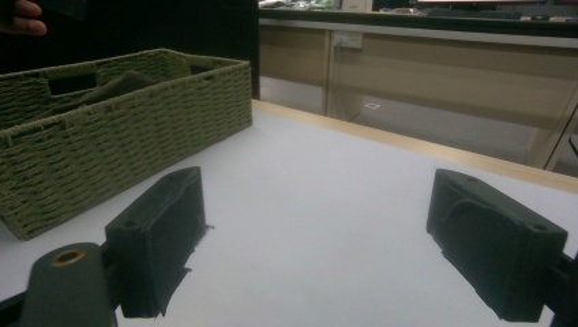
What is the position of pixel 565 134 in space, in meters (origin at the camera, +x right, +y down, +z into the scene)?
(1.236, -0.131, 1.316)

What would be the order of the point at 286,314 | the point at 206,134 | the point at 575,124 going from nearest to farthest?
the point at 286,314
the point at 206,134
the point at 575,124

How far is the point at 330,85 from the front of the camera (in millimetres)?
1796

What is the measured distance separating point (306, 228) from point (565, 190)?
38.1 centimetres

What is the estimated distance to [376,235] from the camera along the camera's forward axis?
318 millimetres

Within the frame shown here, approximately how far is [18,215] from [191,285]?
8.01 inches

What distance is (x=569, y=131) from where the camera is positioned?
1305 millimetres

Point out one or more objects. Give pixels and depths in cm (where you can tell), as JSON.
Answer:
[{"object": "cloth", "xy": [116, 85]}, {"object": "basket", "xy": [124, 130], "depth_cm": 36.0}]

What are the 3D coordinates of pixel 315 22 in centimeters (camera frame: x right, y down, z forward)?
(14.5, -76.2, 159.5)

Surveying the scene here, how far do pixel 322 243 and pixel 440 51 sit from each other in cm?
143.5

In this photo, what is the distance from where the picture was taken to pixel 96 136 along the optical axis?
1.101ft

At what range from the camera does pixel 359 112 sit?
241.2 cm

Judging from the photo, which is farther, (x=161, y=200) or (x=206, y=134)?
(x=206, y=134)

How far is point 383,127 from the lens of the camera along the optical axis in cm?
218.4

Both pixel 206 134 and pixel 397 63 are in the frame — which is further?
pixel 397 63

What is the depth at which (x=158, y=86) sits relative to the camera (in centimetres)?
38.2

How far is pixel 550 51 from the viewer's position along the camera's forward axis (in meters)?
1.205

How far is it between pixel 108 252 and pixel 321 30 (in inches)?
69.39
